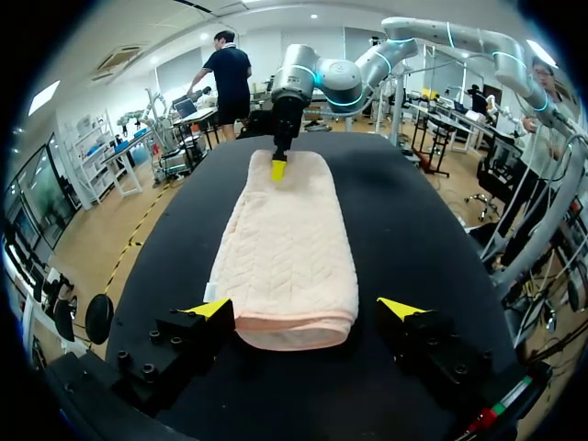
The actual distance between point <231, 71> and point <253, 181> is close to 1780mm.
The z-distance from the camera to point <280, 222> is 270mm.
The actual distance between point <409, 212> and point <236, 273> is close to 324mm.
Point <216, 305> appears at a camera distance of 92mm.
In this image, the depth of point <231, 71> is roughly 1300mm.
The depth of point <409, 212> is 341mm.
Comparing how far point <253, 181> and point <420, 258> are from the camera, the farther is point <253, 181>.
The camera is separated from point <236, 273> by 210mm.
